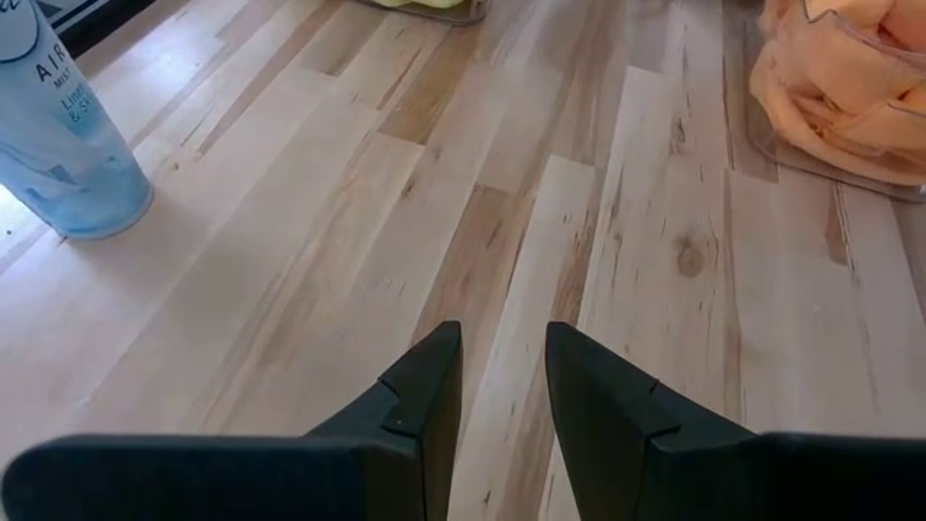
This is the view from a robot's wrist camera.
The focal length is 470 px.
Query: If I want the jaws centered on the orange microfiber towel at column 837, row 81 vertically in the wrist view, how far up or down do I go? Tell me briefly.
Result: The orange microfiber towel is 0.065 meters up.
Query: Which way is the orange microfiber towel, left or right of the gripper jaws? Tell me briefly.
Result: Right, I think.
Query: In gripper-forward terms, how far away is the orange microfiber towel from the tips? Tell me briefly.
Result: Looks like 0.263 meters.
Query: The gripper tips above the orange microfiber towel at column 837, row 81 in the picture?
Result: No.
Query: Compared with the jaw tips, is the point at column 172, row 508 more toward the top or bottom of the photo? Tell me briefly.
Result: The point at column 172, row 508 is nearer the bottom of the photo than the jaw tips.
